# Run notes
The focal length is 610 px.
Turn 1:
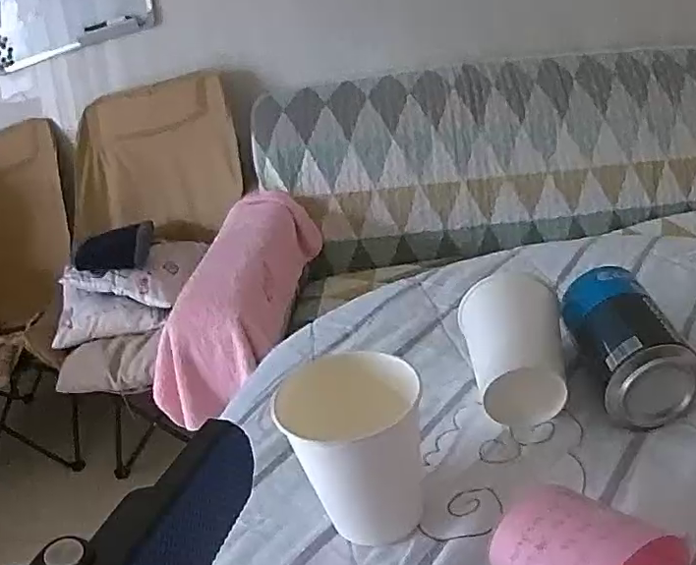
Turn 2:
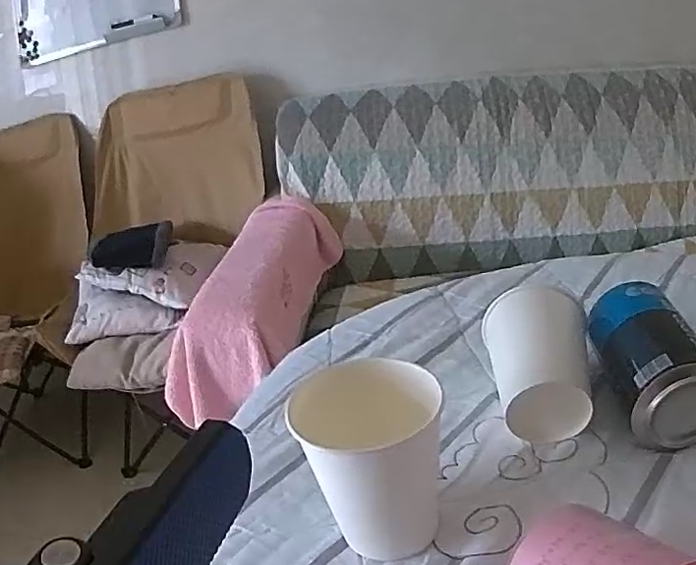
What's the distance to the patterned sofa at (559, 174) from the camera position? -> I'd say 4.4 ft.
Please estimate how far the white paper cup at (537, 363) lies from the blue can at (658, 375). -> Roughly 0.2 ft in a straight line.
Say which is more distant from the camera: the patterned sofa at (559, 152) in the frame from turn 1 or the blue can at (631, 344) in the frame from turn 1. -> Looks like the patterned sofa.
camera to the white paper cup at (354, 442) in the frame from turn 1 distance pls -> Roughly 0.8 ft.
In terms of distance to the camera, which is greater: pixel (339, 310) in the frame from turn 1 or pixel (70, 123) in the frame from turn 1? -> Farther: pixel (70, 123) in the frame from turn 1
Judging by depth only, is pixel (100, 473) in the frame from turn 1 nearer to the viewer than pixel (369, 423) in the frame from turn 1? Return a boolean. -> False
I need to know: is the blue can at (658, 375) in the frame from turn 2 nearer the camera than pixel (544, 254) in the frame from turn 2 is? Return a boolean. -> True
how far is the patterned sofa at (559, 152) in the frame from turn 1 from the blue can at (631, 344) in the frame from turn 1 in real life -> Around 3.8 ft.
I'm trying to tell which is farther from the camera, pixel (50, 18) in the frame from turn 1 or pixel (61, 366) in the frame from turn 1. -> Pixel (50, 18) in the frame from turn 1, by depth.
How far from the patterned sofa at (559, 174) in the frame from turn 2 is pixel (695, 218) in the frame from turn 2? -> Around 1.2 ft.
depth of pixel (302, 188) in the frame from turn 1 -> It's roughly 4.7 ft from the lens.
